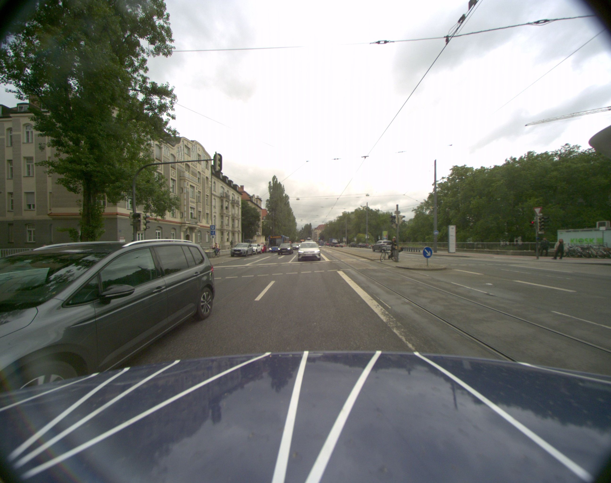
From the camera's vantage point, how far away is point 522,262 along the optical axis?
15681mm

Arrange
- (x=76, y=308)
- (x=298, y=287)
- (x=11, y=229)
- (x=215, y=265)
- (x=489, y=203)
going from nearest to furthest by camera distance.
(x=76, y=308) → (x=298, y=287) → (x=215, y=265) → (x=11, y=229) → (x=489, y=203)

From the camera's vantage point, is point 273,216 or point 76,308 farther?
point 273,216

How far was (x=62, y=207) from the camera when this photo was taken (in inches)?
907

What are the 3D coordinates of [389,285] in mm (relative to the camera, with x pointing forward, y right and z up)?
(7630, 2957, -1475)

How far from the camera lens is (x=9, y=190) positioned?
81.8ft

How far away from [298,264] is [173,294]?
461 inches

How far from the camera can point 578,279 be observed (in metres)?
8.86

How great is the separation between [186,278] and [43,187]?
34.7 meters

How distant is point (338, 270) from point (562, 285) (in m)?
8.30

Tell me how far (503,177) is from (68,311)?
64616mm

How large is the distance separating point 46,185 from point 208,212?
2164 centimetres

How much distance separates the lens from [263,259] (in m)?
21.3

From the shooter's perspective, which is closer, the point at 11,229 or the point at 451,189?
the point at 11,229

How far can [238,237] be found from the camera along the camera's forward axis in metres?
63.4

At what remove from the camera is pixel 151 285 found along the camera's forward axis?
3091mm

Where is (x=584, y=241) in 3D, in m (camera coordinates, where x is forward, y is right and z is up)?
(22.01, 28.53, 0.25)

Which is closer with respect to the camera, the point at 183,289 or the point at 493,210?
the point at 183,289

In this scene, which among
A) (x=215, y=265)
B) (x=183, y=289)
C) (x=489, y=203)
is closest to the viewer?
(x=183, y=289)

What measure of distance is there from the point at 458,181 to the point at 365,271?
6803 centimetres

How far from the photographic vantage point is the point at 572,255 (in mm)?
19059

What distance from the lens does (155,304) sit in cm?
302

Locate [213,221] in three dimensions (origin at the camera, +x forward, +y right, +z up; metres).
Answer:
(46.33, -20.11, 4.80)
